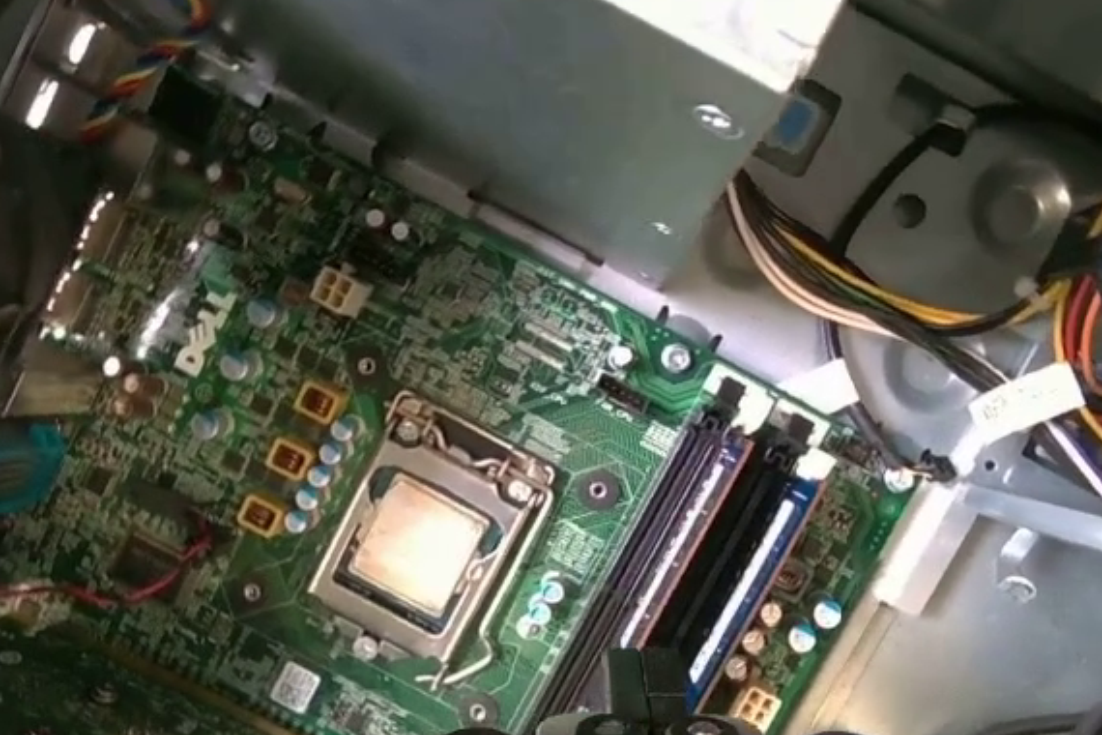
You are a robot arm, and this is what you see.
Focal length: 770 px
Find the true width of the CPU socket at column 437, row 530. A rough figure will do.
5 centimeters.
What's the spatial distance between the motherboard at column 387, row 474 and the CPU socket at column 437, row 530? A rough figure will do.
2 centimeters.
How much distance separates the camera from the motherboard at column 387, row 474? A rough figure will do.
22 centimeters.
